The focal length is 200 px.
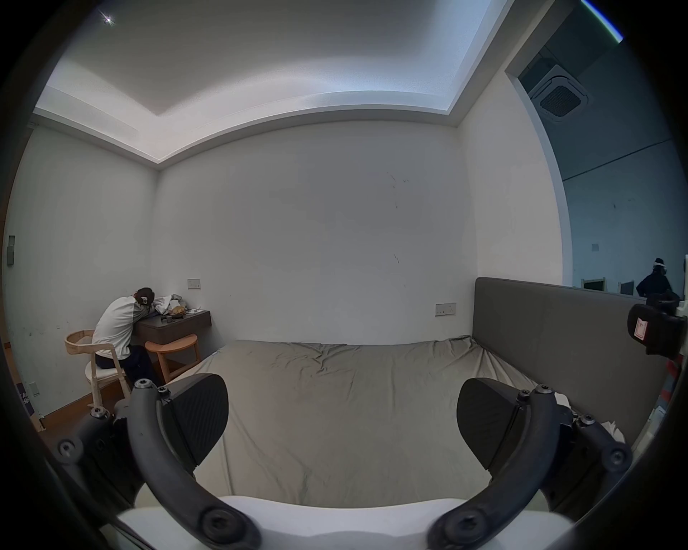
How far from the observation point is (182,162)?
1.561 metres

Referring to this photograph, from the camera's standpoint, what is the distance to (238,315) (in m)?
1.577

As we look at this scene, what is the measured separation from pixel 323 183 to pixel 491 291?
1456 mm

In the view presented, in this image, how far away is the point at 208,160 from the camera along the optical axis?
154.0 cm

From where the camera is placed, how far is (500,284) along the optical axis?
1.048 meters

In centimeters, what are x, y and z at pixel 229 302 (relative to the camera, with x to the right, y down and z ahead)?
(-99.6, 23.1, 157.8)

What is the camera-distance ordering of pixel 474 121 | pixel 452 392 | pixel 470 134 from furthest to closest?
1. pixel 470 134
2. pixel 474 121
3. pixel 452 392

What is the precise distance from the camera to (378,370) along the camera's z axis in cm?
110.1

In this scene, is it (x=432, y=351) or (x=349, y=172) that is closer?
(x=432, y=351)

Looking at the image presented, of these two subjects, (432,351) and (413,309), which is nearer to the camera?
(432,351)

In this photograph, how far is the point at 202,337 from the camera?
1.621 m

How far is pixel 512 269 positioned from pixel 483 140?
96.9 centimetres

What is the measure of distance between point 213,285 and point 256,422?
53.07 inches

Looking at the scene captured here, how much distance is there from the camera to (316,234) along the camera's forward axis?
1.501 m

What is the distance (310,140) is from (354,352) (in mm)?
1730

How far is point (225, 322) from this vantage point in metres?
1.590

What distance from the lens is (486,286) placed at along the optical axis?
1.214m

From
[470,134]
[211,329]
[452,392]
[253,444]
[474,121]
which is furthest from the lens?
[211,329]

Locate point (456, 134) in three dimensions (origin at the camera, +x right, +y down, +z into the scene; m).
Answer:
(1.005, -1.266, 1.360)

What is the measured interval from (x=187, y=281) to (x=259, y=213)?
1.006 m

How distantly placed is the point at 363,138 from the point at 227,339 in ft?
6.922

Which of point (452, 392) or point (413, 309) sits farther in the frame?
point (413, 309)

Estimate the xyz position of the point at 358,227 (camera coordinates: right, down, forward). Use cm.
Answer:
(10.1, -35.8, 147.6)
